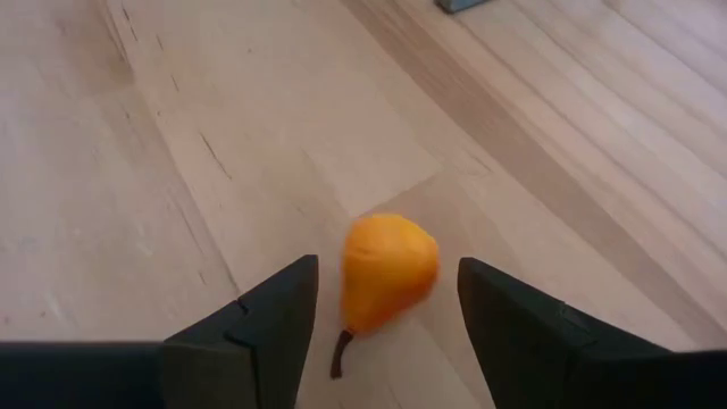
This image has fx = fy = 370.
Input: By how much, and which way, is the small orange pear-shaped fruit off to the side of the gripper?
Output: 0.002 m left
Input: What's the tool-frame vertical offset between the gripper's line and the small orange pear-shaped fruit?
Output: 0.003 m up
